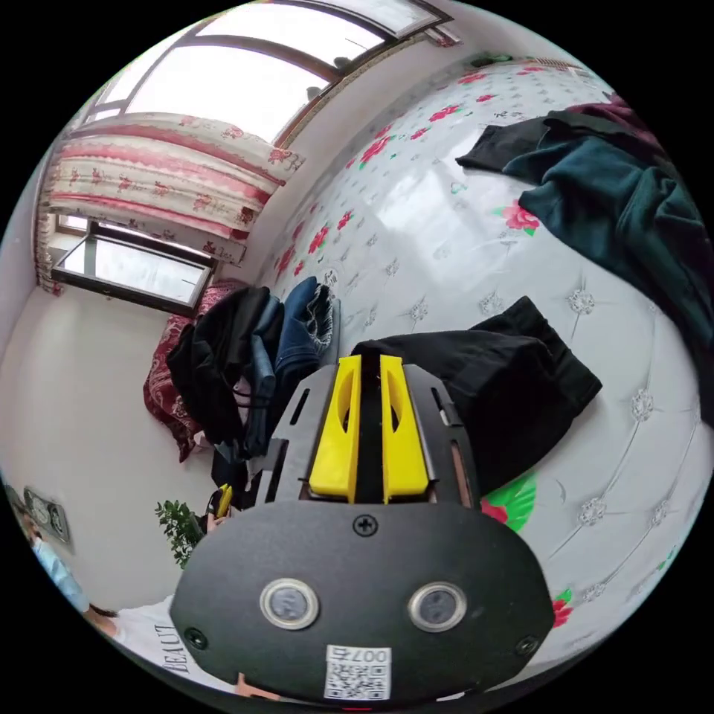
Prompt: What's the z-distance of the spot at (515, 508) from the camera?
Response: Roughly 147mm.

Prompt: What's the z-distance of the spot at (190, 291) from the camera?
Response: Roughly 1172mm.

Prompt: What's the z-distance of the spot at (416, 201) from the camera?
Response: Roughly 362mm.

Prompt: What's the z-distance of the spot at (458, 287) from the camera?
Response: Roughly 261mm.

